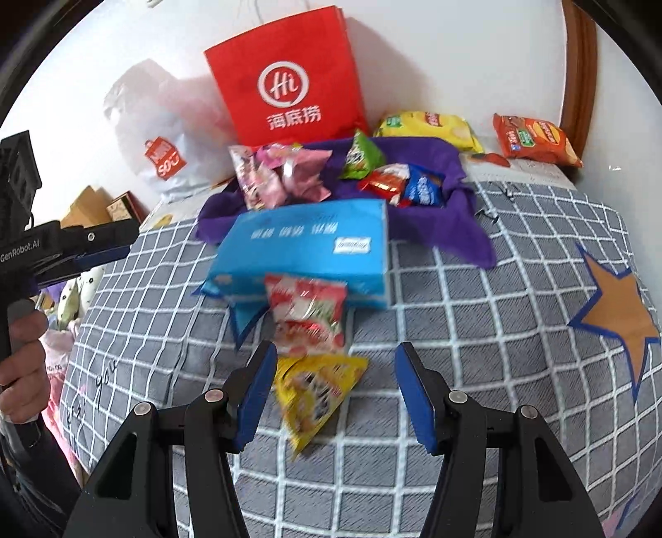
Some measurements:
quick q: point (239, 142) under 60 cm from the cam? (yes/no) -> Yes
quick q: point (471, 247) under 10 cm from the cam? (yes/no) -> No
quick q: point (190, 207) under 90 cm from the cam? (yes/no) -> Yes
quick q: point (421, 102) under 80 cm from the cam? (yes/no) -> Yes
